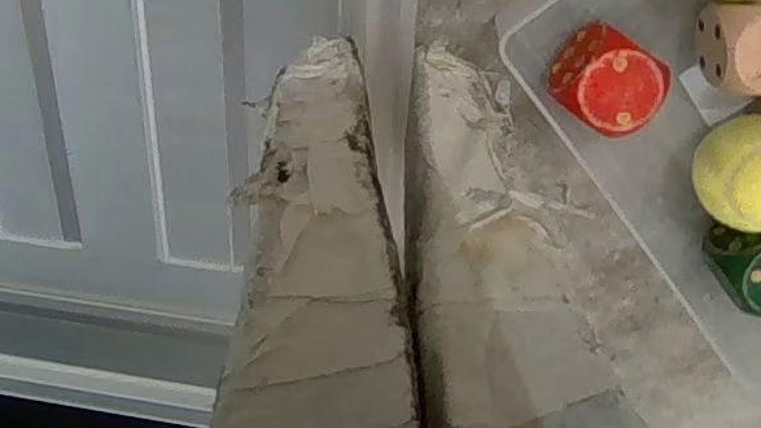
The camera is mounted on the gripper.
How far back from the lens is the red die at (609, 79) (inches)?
around 17.2 inches
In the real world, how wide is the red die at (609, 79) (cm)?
around 5.9 centimetres
